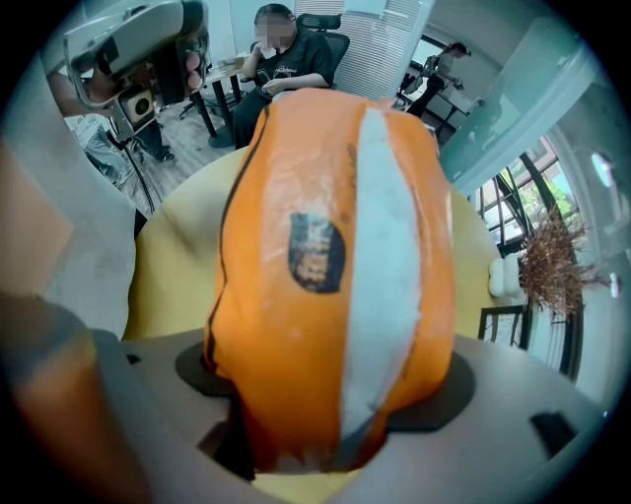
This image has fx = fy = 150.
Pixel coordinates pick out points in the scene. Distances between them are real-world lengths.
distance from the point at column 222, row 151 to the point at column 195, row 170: 0.38 meters
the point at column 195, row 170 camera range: 1.25 meters
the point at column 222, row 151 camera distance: 1.38 meters
